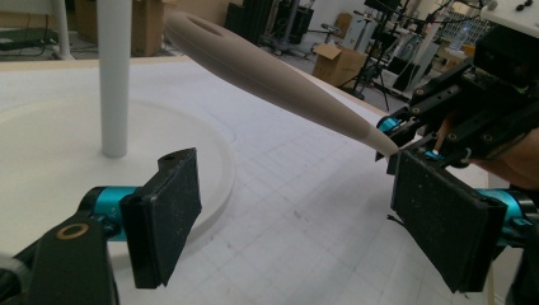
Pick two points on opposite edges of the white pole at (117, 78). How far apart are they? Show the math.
Actual span ≈ 1.7 cm
Endpoints: (101, 78), (127, 78)
Span in the image = 127 - 101 = 26 px
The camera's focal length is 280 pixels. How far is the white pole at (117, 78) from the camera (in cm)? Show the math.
Depth = focal length × actual span / span in the image = 280 × 1.7 / 26 = 18.3 cm
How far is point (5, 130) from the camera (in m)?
0.220
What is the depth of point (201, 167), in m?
0.252
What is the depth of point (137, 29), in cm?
206.8
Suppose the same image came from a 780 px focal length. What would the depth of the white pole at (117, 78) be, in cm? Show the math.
Depth = focal length × actual span / span in the image = 780 × 1.7 / 26 = 51.0 cm
